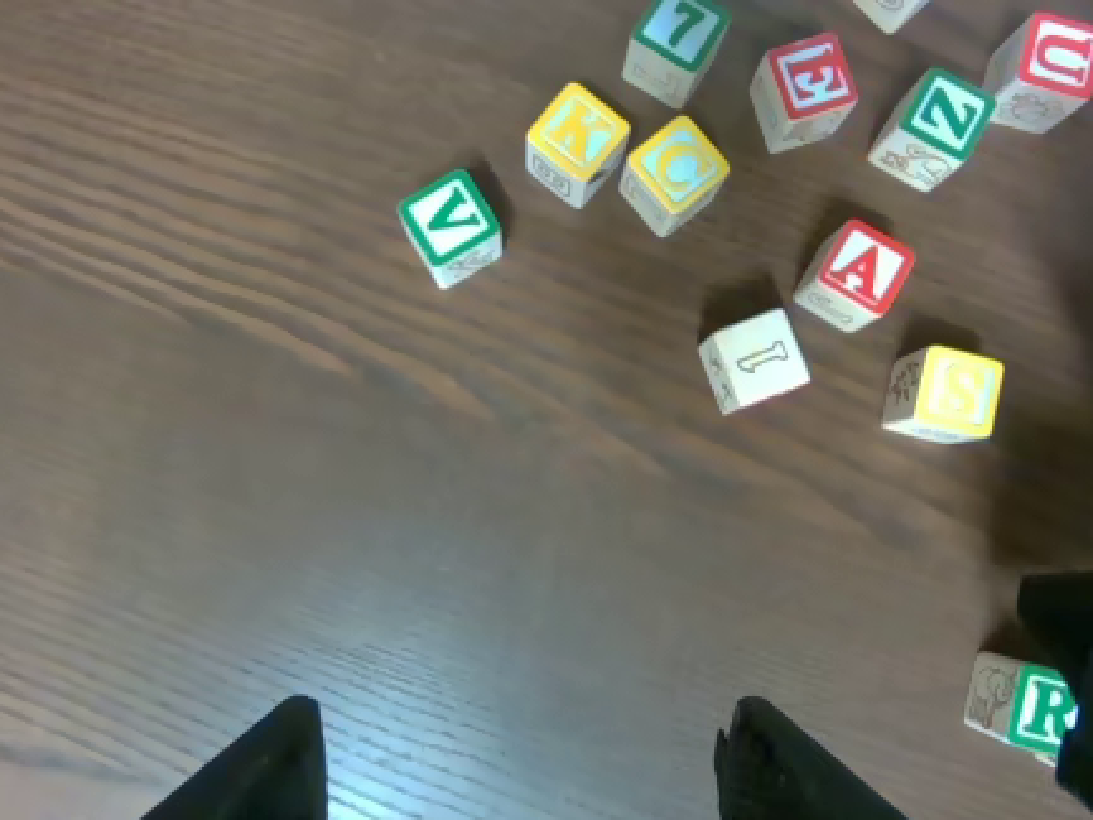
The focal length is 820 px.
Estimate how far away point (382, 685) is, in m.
0.331
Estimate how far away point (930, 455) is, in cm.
33.5
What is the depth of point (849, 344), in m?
0.339
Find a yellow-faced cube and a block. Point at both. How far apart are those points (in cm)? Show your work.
Yellow-faced cube: at (675, 172), depth ≈ 31.4 cm
Block: at (932, 129), depth ≈ 31.4 cm
Gap in the image plane ≈ 10.1 cm
Depth gap = 31.4 − 31.4 = 0.0 cm
Total distance = √(gap in the image plane² + depth gap²) = √(10.1² + 0.0²) = 10.1 cm
